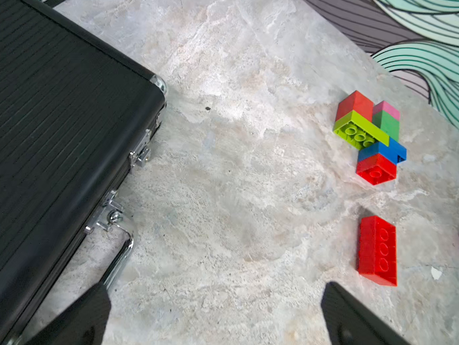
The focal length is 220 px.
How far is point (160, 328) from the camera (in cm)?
17.5
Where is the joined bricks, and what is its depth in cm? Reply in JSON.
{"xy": [369, 136], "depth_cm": 31.2}
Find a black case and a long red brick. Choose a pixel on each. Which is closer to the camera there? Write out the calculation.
Black case: pixel (3, 130), depth: about 13.3 cm
Long red brick: pixel (378, 251), depth: about 25.3 cm
Comparison: 13.3 < 25.3
Closer: black case
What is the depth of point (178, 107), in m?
0.252
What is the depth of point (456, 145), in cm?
42.9
